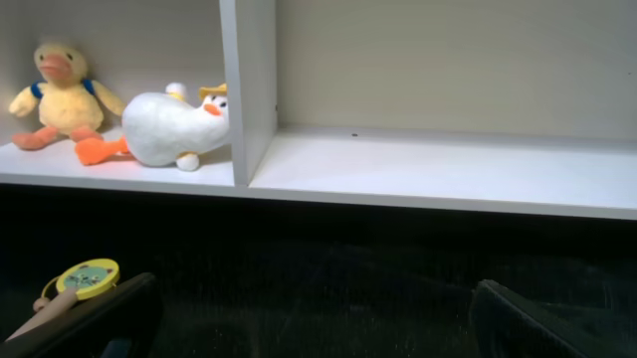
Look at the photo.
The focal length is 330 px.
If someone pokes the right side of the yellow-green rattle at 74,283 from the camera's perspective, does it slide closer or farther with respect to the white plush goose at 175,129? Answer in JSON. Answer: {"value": "farther"}
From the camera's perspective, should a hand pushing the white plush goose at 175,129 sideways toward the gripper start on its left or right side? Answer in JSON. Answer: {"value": "left"}
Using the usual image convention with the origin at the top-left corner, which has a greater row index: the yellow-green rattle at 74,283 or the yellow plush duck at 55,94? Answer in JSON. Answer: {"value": "the yellow-green rattle"}
